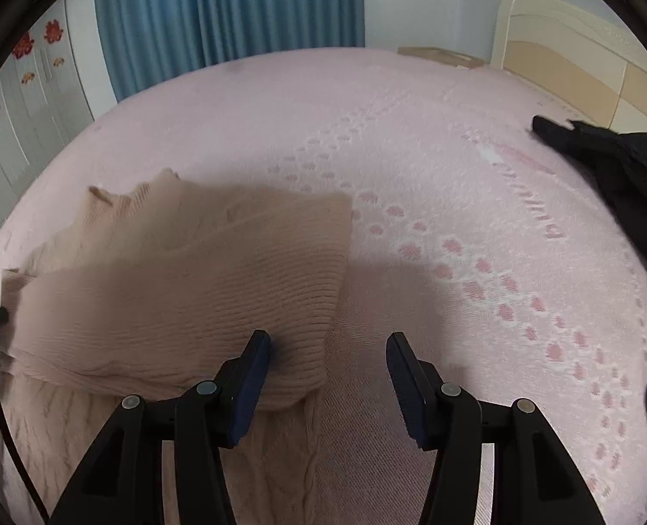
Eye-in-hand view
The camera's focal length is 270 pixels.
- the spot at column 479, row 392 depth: 11.0 centimeters
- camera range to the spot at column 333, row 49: 92.8 centimeters
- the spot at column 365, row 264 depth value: 16.7 centimeters
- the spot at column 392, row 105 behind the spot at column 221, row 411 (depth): 29.4 centimeters
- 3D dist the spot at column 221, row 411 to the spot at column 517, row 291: 18.3 centimeters
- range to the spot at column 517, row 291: 14.7 centimeters
